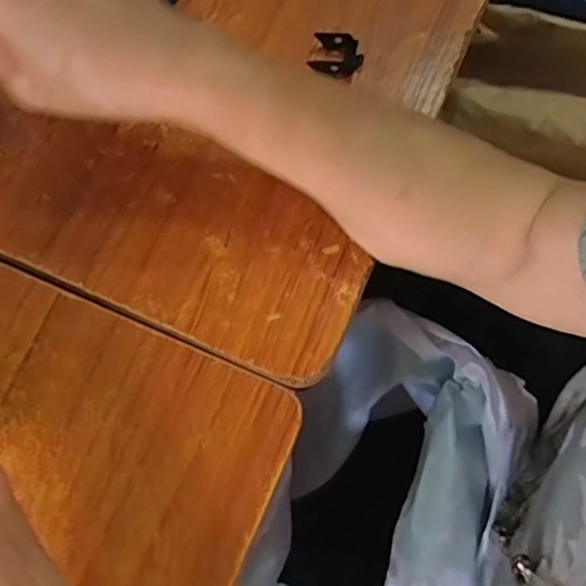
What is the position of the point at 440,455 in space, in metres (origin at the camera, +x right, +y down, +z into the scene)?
(0.098, 0.109, 0.402)

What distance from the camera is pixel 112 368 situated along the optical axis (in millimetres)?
339

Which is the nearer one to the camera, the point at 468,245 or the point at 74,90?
the point at 74,90

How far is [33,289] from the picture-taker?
1.153ft

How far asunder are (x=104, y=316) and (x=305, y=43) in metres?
0.214

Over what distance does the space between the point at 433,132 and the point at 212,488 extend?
223 millimetres

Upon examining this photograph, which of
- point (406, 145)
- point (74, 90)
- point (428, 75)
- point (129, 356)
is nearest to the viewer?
point (74, 90)

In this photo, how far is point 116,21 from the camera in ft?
0.873

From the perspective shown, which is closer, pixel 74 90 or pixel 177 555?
pixel 74 90

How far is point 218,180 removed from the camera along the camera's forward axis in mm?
364

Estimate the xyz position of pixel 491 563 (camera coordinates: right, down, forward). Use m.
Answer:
(0.123, 0.168, 0.374)

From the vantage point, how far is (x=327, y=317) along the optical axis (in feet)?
1.125

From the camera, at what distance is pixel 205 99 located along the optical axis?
280 mm

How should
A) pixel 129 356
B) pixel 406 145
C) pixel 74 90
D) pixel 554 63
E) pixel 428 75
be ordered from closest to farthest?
pixel 74 90
pixel 406 145
pixel 129 356
pixel 428 75
pixel 554 63

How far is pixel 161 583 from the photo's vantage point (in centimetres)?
31.2

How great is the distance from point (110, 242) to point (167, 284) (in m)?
0.044

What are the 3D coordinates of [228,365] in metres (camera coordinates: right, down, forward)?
(-0.036, 0.041, 0.337)

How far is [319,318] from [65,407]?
150mm

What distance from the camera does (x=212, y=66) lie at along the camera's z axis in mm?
275

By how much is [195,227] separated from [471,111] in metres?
0.625

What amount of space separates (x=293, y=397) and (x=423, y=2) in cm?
27.0

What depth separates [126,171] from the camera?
36.7 centimetres

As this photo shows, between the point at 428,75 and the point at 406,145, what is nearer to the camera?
the point at 406,145
